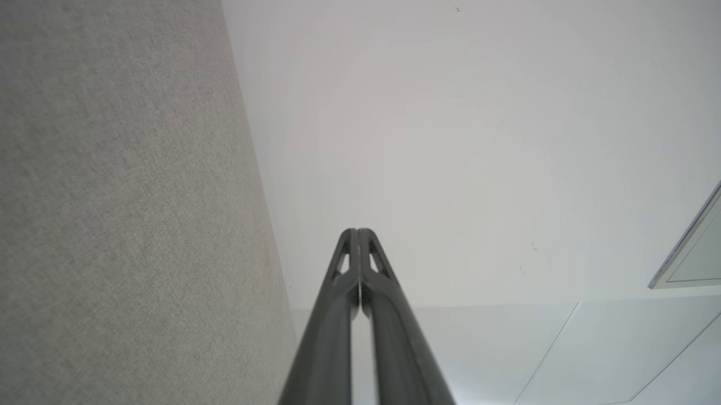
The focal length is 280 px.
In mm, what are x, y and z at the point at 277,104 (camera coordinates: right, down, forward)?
(-156, -170, 528)

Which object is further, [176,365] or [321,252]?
[321,252]

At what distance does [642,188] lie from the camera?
1.834 ft

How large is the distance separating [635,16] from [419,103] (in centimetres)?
35.4

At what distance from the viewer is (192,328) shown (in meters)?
0.219

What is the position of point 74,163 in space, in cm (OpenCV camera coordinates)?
(-14.2, -1.5, 13.2)

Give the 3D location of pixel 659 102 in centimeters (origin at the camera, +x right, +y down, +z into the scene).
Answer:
(53.4, -16.2, 46.4)

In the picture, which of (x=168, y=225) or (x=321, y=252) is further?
(x=321, y=252)

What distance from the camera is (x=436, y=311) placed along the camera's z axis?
2.808ft

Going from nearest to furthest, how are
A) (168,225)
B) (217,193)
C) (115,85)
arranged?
(115,85) < (168,225) < (217,193)

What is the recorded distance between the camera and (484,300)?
0.782m

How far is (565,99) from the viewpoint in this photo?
0.477m

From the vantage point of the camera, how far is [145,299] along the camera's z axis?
0.175 meters

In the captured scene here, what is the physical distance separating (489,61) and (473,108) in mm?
82

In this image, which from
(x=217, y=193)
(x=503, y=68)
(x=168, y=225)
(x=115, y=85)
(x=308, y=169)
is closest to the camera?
(x=115, y=85)

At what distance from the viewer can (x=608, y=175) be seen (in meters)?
0.547

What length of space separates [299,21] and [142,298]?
1.488 ft

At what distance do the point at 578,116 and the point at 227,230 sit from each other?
1.952ft

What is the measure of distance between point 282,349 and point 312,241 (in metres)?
0.312

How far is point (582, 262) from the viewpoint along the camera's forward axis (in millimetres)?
685

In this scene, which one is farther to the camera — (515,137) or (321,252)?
(321,252)

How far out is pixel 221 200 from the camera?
26.7 cm

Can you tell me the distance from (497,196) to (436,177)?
5.59 inches
